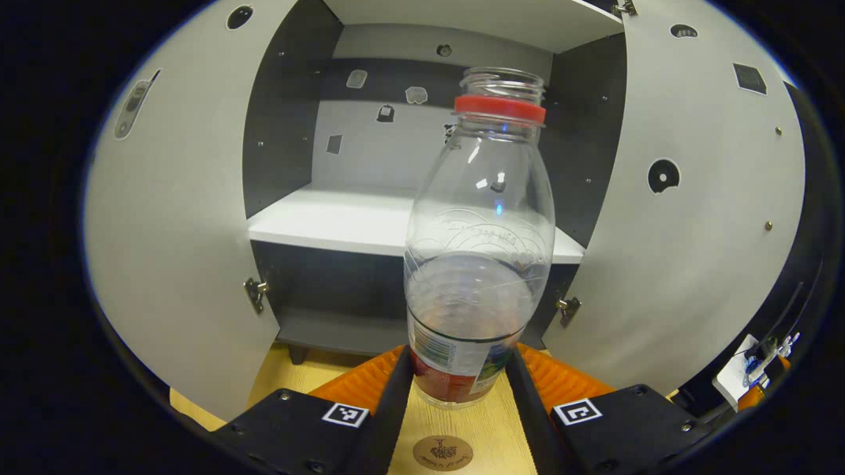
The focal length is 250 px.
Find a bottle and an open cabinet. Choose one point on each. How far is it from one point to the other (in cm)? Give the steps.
Bottle: at (480, 256), depth: about 7.9 cm
Open cabinet: at (375, 216), depth: about 34.8 cm
Gap in the image plane: about 12.9 cm
Depth gap = 34.8 - 7.9 = 26.9 cm
Straight-line distance = sqrt(gap in the image plane^2 + depth gap^2) = sqrt(12.9^2 + 26.9^2) = 29.8 cm
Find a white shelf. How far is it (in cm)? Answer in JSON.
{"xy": [332, 220], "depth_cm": 30.7}
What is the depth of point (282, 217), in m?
0.284
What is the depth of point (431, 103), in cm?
46.8
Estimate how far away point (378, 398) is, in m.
0.080
